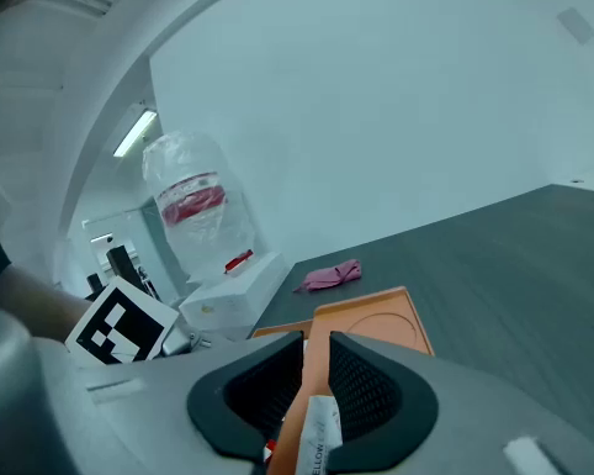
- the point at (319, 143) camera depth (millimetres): 570
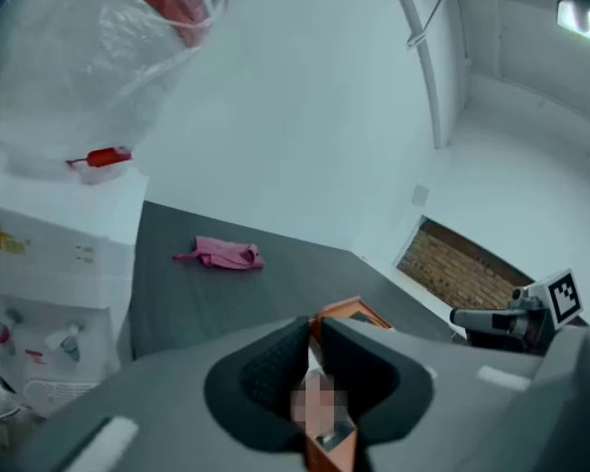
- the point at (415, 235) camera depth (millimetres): 1561
